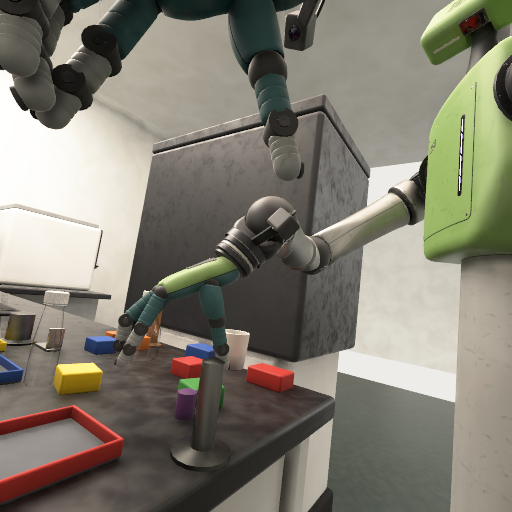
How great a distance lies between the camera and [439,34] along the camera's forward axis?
554 millimetres

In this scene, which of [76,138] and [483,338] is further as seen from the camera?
[76,138]

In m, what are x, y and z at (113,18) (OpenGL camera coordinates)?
(-0.070, 0.117, -0.146)

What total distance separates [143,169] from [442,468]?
4.214 m

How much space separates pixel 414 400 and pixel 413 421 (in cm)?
74.0

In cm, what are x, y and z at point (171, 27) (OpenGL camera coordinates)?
(-66.5, 179.9, -234.1)

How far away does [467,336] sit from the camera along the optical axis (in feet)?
1.551

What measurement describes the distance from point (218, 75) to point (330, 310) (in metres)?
2.678

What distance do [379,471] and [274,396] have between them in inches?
68.51

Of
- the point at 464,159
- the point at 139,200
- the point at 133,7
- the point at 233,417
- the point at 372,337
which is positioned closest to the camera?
the point at 133,7

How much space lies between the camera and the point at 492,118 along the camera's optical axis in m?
0.413

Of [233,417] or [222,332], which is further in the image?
[233,417]

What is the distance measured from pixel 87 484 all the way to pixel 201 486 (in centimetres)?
9.1

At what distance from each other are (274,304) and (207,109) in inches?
123.27

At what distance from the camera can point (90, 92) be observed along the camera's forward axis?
14.8 cm

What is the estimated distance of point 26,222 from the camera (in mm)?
2125

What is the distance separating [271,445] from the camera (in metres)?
0.353

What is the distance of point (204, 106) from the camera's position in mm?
3310

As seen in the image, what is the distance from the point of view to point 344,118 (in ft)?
10.489

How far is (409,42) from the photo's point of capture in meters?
2.201

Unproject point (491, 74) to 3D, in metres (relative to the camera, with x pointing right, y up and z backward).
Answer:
(0.337, 0.260, -0.425)

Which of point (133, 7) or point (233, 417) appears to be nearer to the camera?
point (133, 7)

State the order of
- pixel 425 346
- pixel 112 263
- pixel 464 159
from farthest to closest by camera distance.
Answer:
pixel 425 346, pixel 112 263, pixel 464 159
